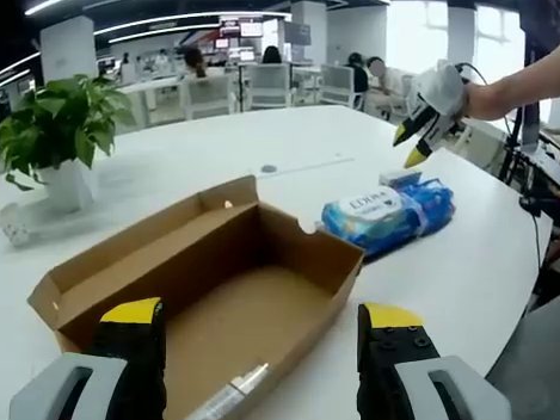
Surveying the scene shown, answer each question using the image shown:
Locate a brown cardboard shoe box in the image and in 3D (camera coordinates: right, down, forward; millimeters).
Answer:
(221, 304), at (-71, 119, 294)

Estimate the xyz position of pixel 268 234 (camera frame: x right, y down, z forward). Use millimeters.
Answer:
(-16, 33, 338)

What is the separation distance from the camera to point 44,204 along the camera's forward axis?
1.480 feet

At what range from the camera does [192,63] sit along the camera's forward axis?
197.1 cm

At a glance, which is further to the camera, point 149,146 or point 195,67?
point 195,67

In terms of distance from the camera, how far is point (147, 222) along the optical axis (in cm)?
36.2

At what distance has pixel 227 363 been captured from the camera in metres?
0.230

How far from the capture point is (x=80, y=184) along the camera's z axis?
0.421 metres

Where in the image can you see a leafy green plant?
(60,119)

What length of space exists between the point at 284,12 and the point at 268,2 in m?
0.538

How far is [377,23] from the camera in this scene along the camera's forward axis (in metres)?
4.481

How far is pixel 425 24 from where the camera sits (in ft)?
11.839

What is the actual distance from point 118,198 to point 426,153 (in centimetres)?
62.1

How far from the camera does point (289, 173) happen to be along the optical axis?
59.0 centimetres

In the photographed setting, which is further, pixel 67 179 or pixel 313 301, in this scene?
pixel 67 179

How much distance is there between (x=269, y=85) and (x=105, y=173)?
7.951 feet

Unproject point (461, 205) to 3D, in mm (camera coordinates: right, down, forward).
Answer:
(436, -5, 491)

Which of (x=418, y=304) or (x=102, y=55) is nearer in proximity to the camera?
(x=418, y=304)

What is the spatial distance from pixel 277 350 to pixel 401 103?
12.005 ft
